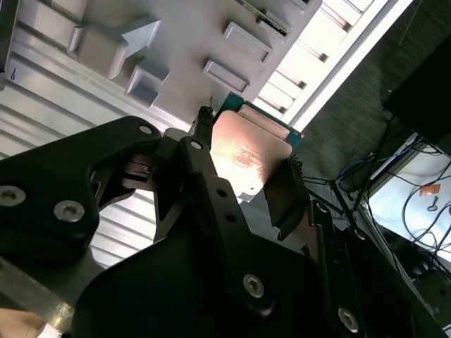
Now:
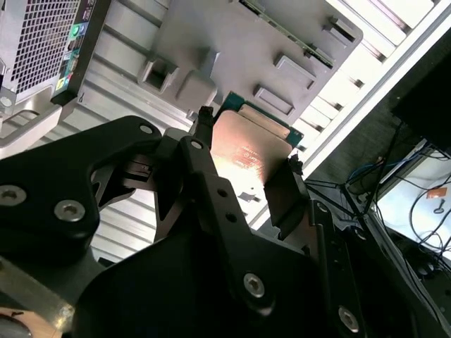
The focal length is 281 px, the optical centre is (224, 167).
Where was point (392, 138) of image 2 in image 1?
[384, 133]
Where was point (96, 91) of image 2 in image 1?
[29, 66]
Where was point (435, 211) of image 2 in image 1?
[428, 209]
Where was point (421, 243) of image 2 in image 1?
[414, 241]
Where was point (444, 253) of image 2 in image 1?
[438, 253]
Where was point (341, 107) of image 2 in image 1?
[304, 85]
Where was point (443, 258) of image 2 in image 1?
[438, 257]
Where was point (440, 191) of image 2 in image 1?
[434, 188]
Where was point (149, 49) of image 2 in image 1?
[81, 16]
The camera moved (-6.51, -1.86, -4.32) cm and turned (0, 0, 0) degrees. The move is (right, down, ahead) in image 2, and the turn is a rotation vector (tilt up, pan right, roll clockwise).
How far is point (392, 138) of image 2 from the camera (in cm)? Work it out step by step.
Same point in image 1: (384, 133)
Lens distortion: small
With the camera's turn undone = (384, 133) rotated by (0, 0, 0) degrees = (384, 133)
Shift in x = 384 − 392 = -8 px, too small to triangulate
Depth ≈ 135.6 cm
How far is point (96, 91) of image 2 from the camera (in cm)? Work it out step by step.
Same point in image 1: (29, 66)
Lens distortion: small
With the camera's turn undone = (29, 66) rotated by (0, 0, 0) degrees = (29, 66)
Shift in x = 29 − 96 = -67 px
Pixels from centre = 29 − 224 = -195 px
Depth = (focal length × move right − pixels from centre × move ahead) / shift = (281 × (-6.51) − (-195) × (-4.32)) / (-67) = (-1829.31 − 842.4) / (-67) = -2671.71 / (-67) = 39.9 cm
